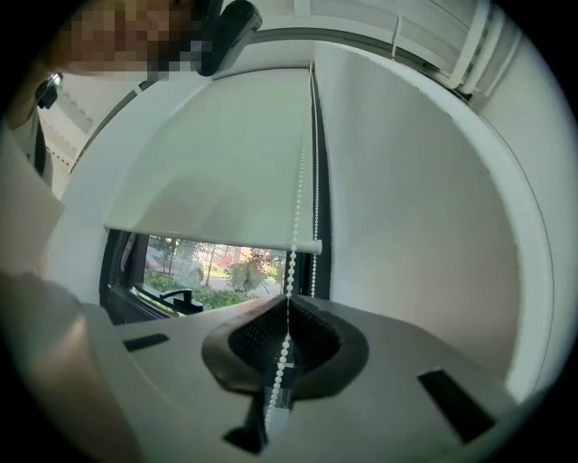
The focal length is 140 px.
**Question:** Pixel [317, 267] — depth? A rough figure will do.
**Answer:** It's 23 cm away.

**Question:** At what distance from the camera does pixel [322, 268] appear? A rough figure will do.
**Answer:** 23 cm from the camera.

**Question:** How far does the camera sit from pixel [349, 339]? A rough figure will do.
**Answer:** Its depth is about 5 cm.

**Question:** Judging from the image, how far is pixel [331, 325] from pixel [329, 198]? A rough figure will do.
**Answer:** About 24 cm.

